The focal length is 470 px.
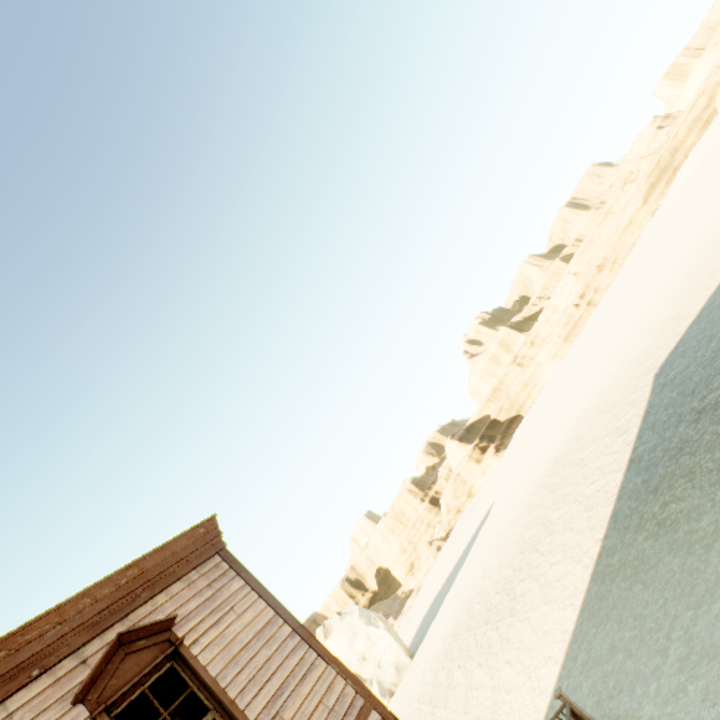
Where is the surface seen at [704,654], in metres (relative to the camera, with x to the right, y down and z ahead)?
(5.17, 4.39, 8.00)

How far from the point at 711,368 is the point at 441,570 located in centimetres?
5470

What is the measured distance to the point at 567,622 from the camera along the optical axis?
45.6 feet

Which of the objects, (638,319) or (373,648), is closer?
(638,319)

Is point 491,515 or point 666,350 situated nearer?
point 666,350

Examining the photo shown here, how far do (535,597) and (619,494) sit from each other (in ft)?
16.5

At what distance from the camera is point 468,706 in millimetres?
18051

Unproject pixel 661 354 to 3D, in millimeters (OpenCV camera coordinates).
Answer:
(13037, -399, 21569)

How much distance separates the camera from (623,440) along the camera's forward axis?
760 inches

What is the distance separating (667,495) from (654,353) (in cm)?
1272

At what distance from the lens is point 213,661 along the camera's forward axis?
613 cm

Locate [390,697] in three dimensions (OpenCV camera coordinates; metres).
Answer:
(1.97, 24.56, 37.50)

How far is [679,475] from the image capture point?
496 inches

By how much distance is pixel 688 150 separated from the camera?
7855cm

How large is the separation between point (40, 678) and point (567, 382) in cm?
5628

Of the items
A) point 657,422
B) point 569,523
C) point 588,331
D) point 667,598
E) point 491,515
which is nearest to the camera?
point 667,598

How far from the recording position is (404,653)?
39.5m

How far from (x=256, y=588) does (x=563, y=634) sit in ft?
33.1

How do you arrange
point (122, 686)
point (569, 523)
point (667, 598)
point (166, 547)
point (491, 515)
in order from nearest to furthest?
point (122, 686) < point (166, 547) < point (667, 598) < point (569, 523) < point (491, 515)

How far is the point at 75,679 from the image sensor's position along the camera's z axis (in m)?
5.17

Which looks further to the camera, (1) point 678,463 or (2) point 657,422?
(2) point 657,422

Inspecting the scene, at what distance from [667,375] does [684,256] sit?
17.3m

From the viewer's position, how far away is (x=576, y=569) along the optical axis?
15701mm
